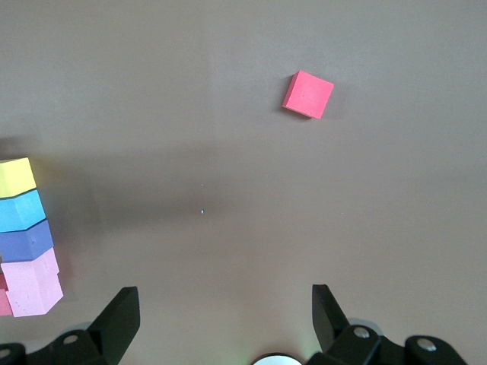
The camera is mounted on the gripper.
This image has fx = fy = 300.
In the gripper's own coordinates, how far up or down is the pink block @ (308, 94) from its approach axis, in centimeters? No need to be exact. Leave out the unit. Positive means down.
-17
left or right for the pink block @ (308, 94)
right
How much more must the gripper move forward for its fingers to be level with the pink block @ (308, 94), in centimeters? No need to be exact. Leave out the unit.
33
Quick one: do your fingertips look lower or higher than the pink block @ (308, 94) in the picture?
lower
